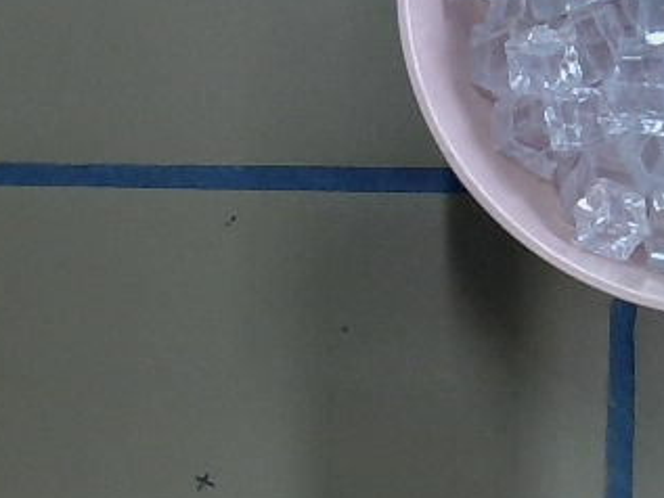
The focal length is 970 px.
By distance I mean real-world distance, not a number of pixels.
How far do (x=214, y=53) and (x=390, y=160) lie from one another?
0.088m

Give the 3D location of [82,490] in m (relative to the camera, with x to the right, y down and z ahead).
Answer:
(-0.104, 0.102, 0.420)

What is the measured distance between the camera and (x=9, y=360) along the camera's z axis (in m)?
0.432

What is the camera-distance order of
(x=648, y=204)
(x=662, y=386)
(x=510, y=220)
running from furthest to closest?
(x=662, y=386) → (x=648, y=204) → (x=510, y=220)

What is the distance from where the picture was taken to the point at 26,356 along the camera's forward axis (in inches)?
16.94

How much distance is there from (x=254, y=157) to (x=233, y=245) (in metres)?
0.037

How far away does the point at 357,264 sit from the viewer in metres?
0.393

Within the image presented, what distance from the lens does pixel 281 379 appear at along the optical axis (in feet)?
1.310

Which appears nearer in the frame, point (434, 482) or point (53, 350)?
point (434, 482)

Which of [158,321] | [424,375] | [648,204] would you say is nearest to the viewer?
[648,204]

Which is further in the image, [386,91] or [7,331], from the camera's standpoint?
[7,331]

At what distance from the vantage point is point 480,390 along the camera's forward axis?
0.377 metres

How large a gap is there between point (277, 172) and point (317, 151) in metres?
0.019

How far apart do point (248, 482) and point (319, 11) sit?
195 millimetres

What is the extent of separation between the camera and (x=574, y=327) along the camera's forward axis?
0.369 metres

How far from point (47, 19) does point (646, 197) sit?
0.271 meters

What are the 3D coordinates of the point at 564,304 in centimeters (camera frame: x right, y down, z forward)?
(9.1, 2.2, 37.1)

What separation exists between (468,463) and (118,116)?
206mm

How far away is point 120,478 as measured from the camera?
41.6cm

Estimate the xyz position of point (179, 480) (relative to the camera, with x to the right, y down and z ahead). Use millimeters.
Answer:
(-62, 96, 409)

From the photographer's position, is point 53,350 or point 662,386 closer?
point 662,386

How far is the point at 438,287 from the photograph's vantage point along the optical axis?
38.4 centimetres

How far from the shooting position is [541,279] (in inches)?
14.73
